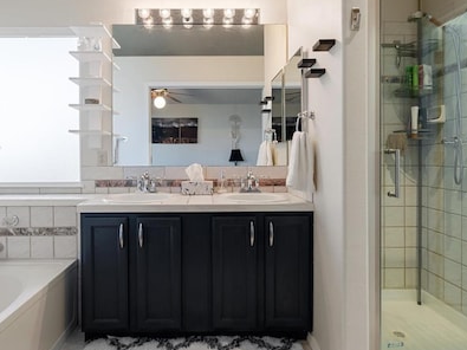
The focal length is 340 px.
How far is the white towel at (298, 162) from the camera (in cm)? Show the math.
Endpoints: (300, 131), (300, 191)
Real size ≈ 36.5 cm
Size in pixels = 191 − 131 = 60 px
Depth = focal length × real size / size in pixels = 340 × 36.5 / 60 = 206.8 cm
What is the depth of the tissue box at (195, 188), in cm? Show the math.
Endpoints: (180, 187), (213, 187)
Real size ≈ 24.6 cm
Size in pixels = 213 − 180 = 33 px
Depth = focal length × real size / size in pixels = 340 × 24.6 / 33 = 253.5 cm
